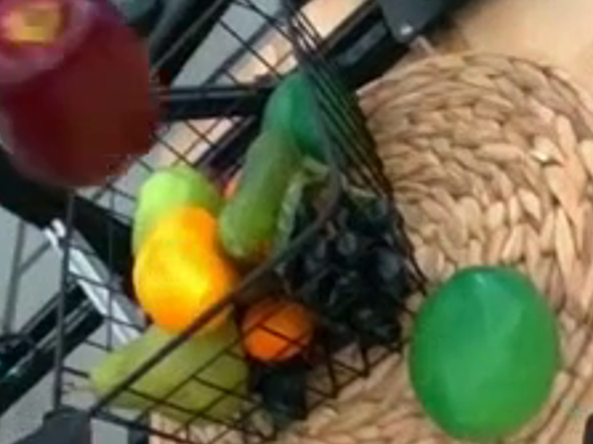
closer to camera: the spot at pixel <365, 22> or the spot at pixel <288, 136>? The spot at pixel <288, 136>.
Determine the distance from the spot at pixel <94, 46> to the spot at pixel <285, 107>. 30.2 cm.
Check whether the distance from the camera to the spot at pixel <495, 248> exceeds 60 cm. No.
